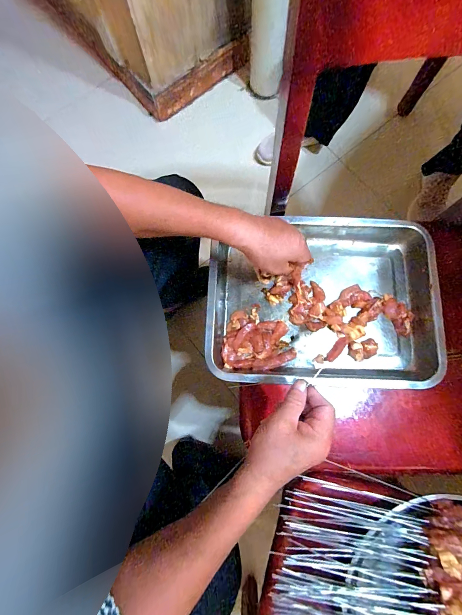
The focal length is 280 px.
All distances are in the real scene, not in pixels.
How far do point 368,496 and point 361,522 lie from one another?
0.109 feet

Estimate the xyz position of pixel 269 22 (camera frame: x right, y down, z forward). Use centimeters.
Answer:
(13.3, -98.5, 98.3)

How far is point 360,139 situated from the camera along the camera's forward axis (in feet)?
3.407

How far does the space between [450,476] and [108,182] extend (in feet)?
2.044

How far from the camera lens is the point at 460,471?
425 millimetres

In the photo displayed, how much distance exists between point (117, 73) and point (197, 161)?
44.7 cm

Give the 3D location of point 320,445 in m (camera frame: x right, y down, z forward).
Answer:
(0.092, 0.142, 0.291)

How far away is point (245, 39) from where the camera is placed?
1030 mm

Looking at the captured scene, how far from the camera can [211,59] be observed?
39.78 inches

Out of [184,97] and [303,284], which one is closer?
[303,284]

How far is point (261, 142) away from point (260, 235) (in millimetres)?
846

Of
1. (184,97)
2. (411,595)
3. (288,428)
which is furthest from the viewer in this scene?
(184,97)

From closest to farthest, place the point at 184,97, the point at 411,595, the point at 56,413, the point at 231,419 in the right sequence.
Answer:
1. the point at 411,595
2. the point at 56,413
3. the point at 231,419
4. the point at 184,97

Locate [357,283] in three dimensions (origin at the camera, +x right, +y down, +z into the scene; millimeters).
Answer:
(209, -40, 466)

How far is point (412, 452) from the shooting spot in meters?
0.416

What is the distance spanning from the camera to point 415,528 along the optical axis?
378 millimetres

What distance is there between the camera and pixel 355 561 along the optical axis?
37.9 centimetres

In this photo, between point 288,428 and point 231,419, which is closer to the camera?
point 288,428

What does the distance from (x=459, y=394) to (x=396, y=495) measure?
0.181m

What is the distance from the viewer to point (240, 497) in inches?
11.09

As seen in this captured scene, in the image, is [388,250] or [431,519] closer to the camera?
[431,519]

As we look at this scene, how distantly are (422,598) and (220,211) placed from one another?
55.0cm

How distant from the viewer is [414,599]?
1.169 ft
